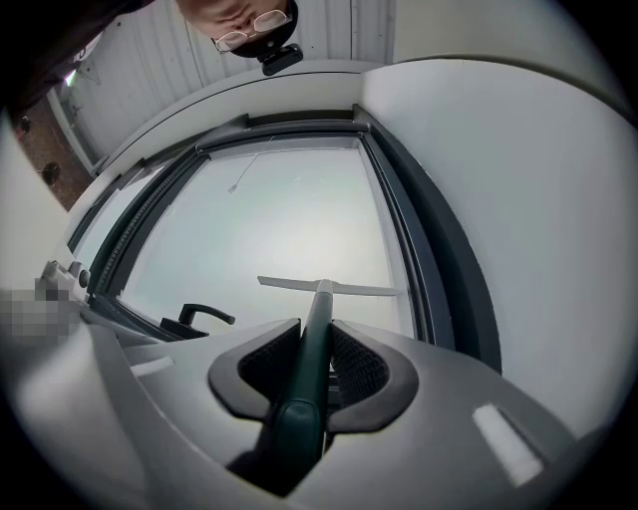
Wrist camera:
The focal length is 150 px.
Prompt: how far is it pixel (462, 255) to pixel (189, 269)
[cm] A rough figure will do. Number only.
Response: 51

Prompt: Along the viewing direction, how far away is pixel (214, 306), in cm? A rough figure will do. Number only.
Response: 24

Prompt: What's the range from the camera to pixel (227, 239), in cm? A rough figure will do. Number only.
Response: 33

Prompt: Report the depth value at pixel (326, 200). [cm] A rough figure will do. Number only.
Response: 39

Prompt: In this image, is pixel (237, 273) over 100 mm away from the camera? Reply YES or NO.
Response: YES

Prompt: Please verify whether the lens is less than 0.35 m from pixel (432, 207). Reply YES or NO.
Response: YES

